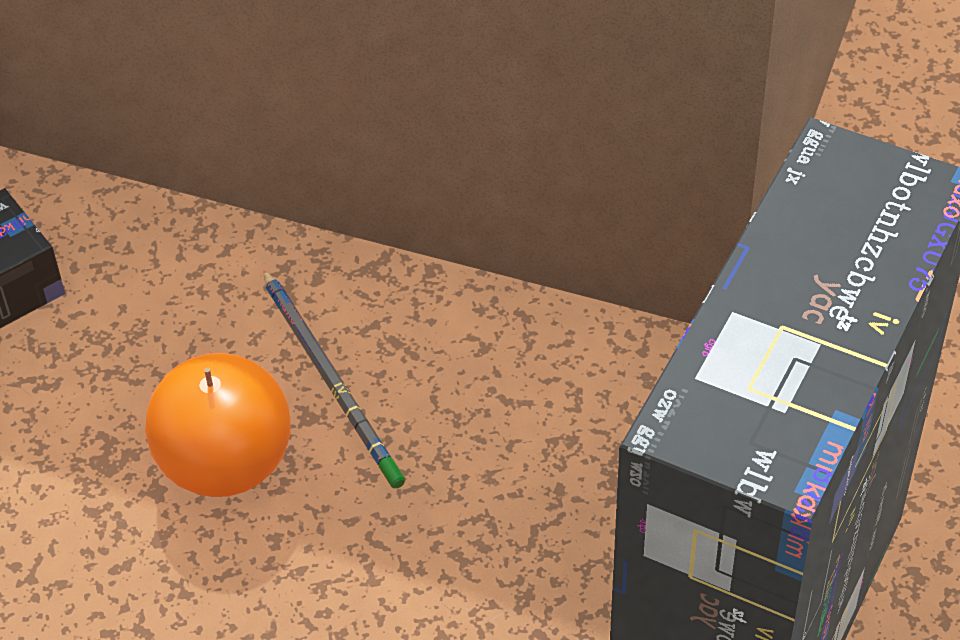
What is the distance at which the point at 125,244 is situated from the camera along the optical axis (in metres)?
1.01

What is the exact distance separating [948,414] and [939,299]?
0.20 meters

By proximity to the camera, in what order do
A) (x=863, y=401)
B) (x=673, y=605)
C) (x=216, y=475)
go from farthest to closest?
1. (x=216, y=475)
2. (x=673, y=605)
3. (x=863, y=401)

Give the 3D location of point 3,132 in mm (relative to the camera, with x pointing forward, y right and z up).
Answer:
(1042, -237, 93)

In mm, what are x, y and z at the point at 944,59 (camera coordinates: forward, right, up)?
(1075, 239, 134)

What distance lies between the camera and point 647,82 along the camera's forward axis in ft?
2.83

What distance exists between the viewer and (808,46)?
3.111 ft

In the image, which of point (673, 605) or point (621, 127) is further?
point (621, 127)

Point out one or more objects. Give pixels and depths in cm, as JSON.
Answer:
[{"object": "pencil", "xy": [335, 383], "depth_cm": 94.4}]

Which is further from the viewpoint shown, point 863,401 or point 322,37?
point 322,37

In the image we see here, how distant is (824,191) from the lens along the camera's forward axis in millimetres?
726

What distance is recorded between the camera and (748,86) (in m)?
0.84

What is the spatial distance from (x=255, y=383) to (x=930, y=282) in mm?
311

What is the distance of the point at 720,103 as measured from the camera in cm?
85.6

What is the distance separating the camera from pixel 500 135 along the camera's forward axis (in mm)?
917

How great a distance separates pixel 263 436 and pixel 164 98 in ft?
0.62

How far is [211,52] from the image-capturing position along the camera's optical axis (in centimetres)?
94.1

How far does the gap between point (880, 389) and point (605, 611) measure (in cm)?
23.2
